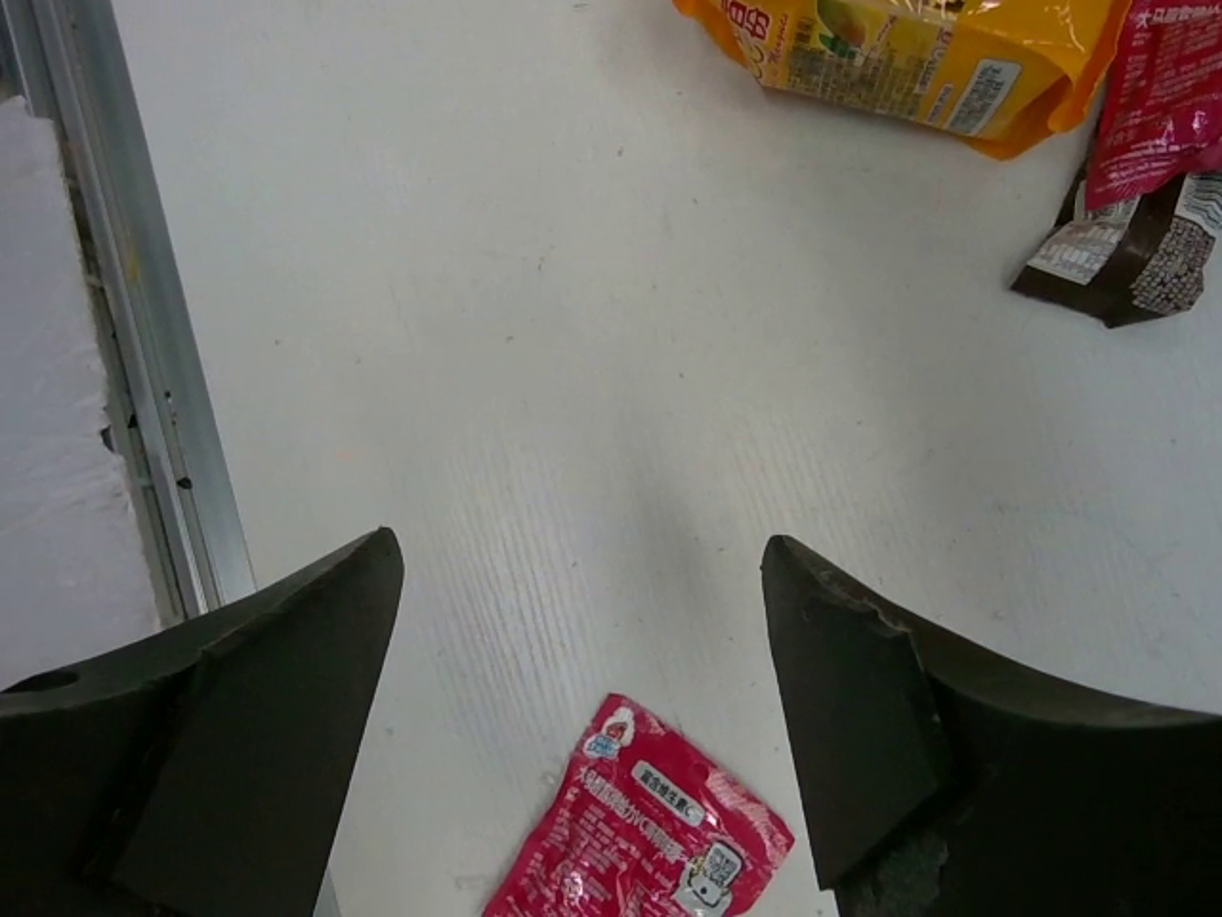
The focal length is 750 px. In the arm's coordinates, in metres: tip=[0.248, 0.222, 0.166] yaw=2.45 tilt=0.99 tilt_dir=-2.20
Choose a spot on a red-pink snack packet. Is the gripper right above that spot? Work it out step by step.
Red-pink snack packet: at (652, 831)
Going straight down, the gripper lands at: (630, 549)
Error right in the picture ≈ 0.010 m
Error up in the picture ≈ -0.106 m
Picture right, in the arm's axes = (cos(yaw), sin(yaw)) = (cos(2.45), sin(2.45)) = (-0.770, 0.638)
Picture up, in the arm's axes = (-sin(yaw), cos(yaw)) = (-0.638, -0.770)
Move = error right × picture right + error up × picture up = 0.010 × (-0.770, 0.638) + (-0.106) × (-0.638, -0.770) = (0.060, 0.088) m
New position = tip + move = (0.248, 0.222) + (0.060, 0.088) = (0.308, 0.310) m
Length of the move = √(0.060² + 0.088²) = 0.107 m
Lined up (within 0.02 m)? 0.107 ≥ 0.02, so no
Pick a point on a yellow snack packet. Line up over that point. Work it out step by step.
Yellow snack packet: at (1003, 75)
Going straight down, the gripper lands at: (630, 549)
Error right in the picture ≈ 0.124 m
Error up in the picture ≈ 0.153 m
Picture right, in the arm's axes = (cos(yaw), sin(yaw)) = (cos(2.45), sin(2.45)) = (-0.770, 0.638)
Picture up, in the arm's axes = (-sin(yaw), cos(yaw)) = (-0.638, -0.770)
Move = error right × picture right + error up × picture up = 0.124 × (-0.770, 0.638) + 0.153 × (-0.638, -0.770) = (-0.193, -0.039) m
New position = tip + move = (0.248, 0.222) + (-0.193, -0.039) = (0.055, 0.183) m
Length of the move = √((-0.193)² + (-0.039)²) = 0.197 m
Lined up before the move (within 0.02 m)? 0.197 ≥ 0.02, so no
